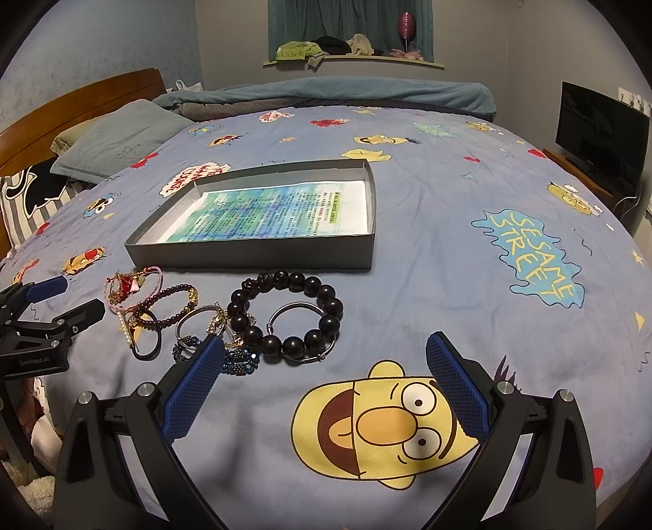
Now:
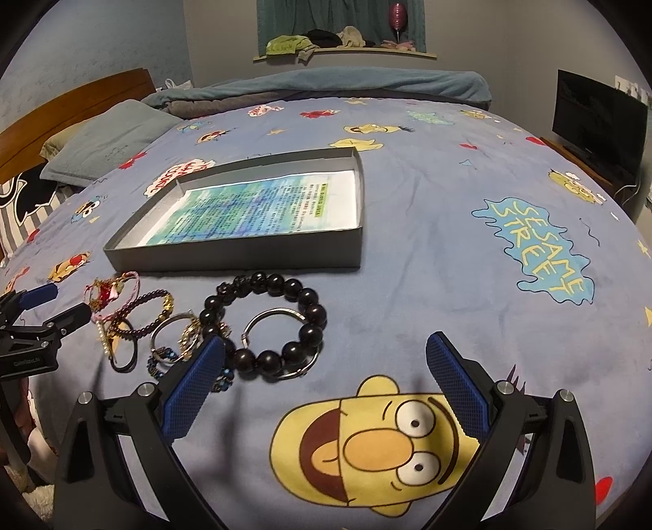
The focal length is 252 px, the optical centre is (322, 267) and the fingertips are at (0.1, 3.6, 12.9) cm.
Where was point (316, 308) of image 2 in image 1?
[334, 302]
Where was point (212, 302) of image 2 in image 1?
[239, 295]
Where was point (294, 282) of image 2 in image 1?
[314, 280]
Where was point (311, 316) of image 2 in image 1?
[330, 308]
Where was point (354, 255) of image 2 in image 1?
[366, 257]
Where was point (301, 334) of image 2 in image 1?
[321, 323]
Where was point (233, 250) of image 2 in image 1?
[255, 250]
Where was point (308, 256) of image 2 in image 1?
[324, 257]
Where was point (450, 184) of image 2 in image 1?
[452, 196]
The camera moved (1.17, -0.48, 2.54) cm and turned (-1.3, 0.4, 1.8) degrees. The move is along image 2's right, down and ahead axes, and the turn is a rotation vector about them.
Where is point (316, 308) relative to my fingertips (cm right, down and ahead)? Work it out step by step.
In image 1: (334, 302)
Lens distortion: small
Corrected for the turn = (334, 302) rotated by (1.3, -0.4, -1.8) degrees = (333, 296)
Disparity in x = 333 − 316 = 17 px
Pixels from centre = 333 − 322 = 11 px
Depth = (focal length × move right − pixels from centre × move ahead) ÷ disparity = (252 × 1.17 − 11 × 2.54) ÷ 17 = (294.84 − 27.94) ÷ 17 = 266.9 ÷ 17 = 15.7 cm
Right of the camera = (x − centre x) × depth ÷ focal length = (316 − 322) × 15.7 ÷ 252 = -0.4 cm
Down from the camera = (y − centre y) × depth ÷ focal length = (308 − 267) × 15.7 ÷ 252 = 2.6 cm
Offset = (right, down, depth) − fingertips = (-0.4, 2.6, 15.7) − (0.1, 3.6, 12.9) = (-0.5, -1.0, 2.8) cm
Between the fingers? no
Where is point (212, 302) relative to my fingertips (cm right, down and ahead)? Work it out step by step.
In image 1: (239, 295)
Lens distortion: too large to triangulate
Depth by eye ≈ 16.7 cm
Right of the camera ≈ -7.9 cm
Down from the camera ≈ 2.5 cm
Offset = (right, down, depth) − fingertips = (-7.9, 2.5, 16.7) − (0.1, 3.6, 12.9) = (-8.0, -1.1, 3.8) cm
Between the fingers? no
